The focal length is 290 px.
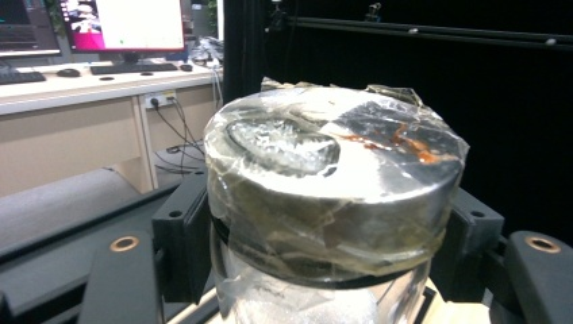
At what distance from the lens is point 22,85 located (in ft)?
4.079

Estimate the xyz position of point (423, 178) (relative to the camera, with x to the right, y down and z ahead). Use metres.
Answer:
(0.028, 0.003, 0.060)

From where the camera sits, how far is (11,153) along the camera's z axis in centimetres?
117.9

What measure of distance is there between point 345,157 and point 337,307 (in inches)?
1.32

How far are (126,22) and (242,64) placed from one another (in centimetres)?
76.4

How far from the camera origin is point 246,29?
128.4cm

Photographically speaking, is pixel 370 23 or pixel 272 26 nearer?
pixel 370 23

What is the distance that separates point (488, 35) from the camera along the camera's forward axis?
2.960ft

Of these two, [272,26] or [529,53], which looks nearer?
[529,53]

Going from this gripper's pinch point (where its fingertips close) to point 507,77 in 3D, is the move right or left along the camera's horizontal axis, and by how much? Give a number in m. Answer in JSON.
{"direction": "right", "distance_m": 0.680}

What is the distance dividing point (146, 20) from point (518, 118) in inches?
71.01

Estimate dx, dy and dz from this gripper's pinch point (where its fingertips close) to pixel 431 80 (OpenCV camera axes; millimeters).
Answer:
(511, -303, 934)

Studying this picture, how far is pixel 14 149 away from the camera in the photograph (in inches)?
46.51

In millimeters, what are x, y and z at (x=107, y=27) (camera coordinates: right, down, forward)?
(-957, -722, 1554)

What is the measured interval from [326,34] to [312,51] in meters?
0.098

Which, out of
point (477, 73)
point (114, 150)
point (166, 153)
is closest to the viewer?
point (477, 73)

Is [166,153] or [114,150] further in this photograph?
[166,153]

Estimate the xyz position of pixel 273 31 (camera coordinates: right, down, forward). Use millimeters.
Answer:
(-59, -599, 1337)

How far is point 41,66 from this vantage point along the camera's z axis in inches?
59.32

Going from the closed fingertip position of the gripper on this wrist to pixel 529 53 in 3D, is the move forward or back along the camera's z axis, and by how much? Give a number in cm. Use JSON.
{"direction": "forward", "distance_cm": 74.8}

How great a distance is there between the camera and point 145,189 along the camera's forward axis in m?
1.727

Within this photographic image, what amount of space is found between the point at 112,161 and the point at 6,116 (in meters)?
0.446

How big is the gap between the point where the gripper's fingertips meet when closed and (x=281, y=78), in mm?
1394

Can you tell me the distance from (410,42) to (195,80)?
1.113 meters

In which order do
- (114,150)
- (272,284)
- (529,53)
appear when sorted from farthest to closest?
(114,150), (529,53), (272,284)

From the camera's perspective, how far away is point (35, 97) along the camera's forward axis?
1.169 meters

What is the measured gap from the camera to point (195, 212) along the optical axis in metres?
0.077
